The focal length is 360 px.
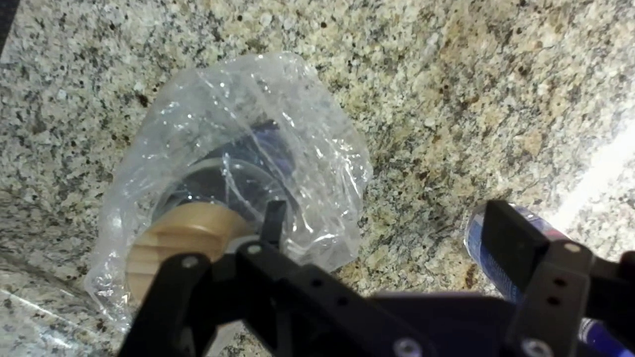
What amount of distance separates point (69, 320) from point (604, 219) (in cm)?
49.4

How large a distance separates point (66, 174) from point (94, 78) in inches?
3.98

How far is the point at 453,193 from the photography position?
14.33 inches

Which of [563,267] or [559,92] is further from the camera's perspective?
[559,92]

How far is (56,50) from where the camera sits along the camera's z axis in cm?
32.7

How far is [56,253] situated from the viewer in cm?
33.2

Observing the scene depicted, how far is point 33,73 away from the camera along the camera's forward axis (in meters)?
0.332

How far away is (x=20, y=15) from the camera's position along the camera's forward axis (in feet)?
1.046

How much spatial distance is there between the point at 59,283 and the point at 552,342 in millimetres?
345

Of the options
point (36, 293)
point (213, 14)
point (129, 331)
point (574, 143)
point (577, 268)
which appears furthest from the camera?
point (574, 143)

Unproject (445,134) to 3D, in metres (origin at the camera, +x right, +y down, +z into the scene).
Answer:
(0.120, -0.043, 0.348)

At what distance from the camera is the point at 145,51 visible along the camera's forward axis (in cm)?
32.7

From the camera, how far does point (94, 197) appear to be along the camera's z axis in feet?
1.198

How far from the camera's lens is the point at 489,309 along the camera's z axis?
0.302ft

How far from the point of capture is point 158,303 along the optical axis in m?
0.091

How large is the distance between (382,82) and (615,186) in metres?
0.256

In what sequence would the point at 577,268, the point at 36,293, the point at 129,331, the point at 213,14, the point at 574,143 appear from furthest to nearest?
the point at 574,143 → the point at 213,14 → the point at 36,293 → the point at 577,268 → the point at 129,331

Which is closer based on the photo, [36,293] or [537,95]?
[36,293]

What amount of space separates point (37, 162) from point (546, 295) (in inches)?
16.81

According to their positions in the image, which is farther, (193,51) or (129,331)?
(193,51)

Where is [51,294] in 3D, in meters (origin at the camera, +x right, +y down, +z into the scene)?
(-0.208, 0.089, 0.282)

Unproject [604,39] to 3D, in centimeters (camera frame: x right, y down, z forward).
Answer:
(25.3, -12.5, 32.4)

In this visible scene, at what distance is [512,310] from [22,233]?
1.308 ft
